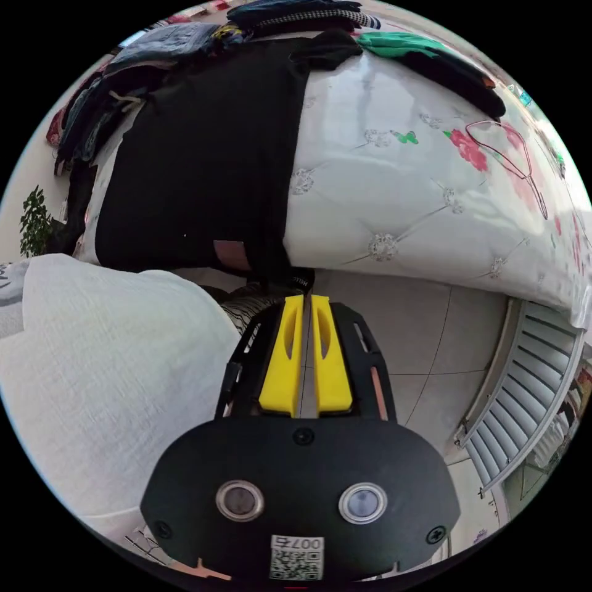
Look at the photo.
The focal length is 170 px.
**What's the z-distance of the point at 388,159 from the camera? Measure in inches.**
Somewhere near 5.7 in.

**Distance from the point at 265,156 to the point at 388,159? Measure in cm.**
I'd say 14.9 cm.

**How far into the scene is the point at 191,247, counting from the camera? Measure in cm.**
Around 22.8 cm.

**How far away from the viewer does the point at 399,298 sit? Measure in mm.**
About 842 mm.

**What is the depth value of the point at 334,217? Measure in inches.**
I'd say 6.8 in.

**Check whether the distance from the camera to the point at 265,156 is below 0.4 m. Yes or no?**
Yes

